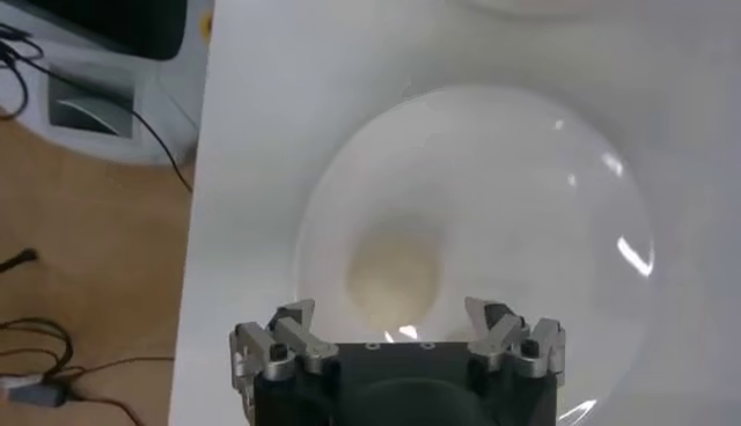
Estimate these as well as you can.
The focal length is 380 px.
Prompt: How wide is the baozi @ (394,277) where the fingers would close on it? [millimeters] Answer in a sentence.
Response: From the image, the width of the baozi @ (394,277) is estimated at 79 mm.

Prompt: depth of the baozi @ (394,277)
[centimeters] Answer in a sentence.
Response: The camera sees the baozi @ (394,277) at a depth of 32.7 cm.

